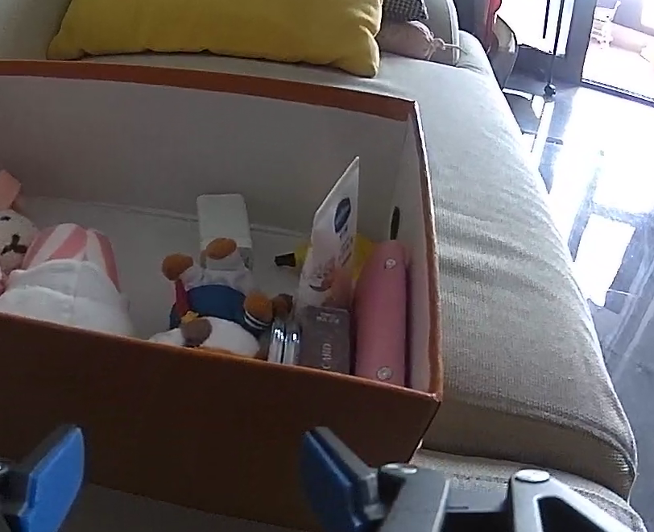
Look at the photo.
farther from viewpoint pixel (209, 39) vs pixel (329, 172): pixel (209, 39)
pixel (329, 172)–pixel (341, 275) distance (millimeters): 87
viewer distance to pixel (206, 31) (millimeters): 660
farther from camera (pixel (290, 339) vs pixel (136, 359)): pixel (290, 339)
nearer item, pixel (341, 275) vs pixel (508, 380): pixel (341, 275)
